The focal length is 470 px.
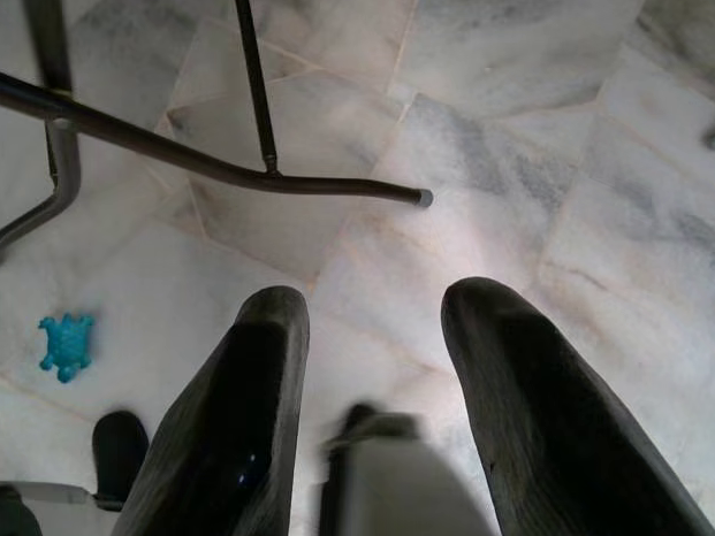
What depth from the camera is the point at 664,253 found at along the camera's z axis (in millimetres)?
684

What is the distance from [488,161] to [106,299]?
58.9cm

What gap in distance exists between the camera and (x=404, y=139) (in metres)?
0.70

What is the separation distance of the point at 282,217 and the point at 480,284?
60.3 centimetres

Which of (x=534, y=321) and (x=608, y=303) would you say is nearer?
(x=534, y=321)

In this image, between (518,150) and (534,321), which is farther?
(518,150)

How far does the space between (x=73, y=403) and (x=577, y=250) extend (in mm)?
744

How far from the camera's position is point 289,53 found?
2.355 feet

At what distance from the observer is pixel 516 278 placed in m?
0.68

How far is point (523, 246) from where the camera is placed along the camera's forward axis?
0.68 metres

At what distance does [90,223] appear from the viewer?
0.68 metres

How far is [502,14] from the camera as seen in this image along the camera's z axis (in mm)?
735

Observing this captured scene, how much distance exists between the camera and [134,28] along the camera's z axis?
2.390 feet

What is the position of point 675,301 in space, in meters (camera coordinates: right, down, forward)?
(0.458, 0.049, 0.673)

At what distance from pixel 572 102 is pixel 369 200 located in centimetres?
35.1

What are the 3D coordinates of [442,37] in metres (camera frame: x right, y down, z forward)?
(0.133, -0.360, 0.725)

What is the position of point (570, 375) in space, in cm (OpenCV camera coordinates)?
(2.9, 1.5, 6.4)

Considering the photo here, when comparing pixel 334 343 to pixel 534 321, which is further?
pixel 334 343

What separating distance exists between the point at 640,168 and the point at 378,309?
0.45 meters

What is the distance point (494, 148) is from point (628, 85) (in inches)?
9.42

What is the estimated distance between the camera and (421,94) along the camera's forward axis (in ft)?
2.33
